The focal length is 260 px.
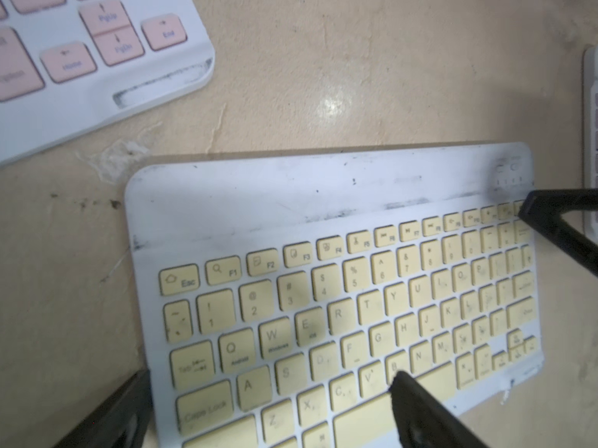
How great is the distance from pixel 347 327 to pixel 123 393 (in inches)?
3.60

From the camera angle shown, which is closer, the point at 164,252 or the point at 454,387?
the point at 164,252

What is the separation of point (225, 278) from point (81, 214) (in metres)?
0.052

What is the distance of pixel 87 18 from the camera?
7.0 centimetres

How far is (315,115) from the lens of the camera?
4.33 inches

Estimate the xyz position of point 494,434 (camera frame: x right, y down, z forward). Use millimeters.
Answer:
(127, 129, 184)

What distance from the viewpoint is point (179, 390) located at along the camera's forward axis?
3.69 inches

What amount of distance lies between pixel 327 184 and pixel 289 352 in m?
0.071

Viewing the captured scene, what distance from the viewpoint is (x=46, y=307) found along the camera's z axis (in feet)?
0.246

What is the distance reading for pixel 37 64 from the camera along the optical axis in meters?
0.067

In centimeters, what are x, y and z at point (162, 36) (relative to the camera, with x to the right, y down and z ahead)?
(-4.5, -5.8, 7.9)

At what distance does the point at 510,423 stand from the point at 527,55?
22.3 centimetres

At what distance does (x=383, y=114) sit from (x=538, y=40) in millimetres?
131

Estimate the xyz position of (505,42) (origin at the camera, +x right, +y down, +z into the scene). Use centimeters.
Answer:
(11.9, -9.9, 15.8)

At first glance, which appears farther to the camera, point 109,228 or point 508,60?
point 508,60

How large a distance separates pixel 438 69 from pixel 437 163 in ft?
0.148

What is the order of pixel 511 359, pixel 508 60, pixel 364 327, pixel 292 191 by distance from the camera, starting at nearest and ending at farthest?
pixel 292 191 < pixel 364 327 < pixel 508 60 < pixel 511 359

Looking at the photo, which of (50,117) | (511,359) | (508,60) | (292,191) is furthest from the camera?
(511,359)

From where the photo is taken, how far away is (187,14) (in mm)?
82

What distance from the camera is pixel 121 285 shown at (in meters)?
0.084

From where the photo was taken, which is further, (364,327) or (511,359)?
(511,359)

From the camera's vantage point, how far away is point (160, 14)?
7.8 cm

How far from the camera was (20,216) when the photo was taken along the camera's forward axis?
0.230 feet
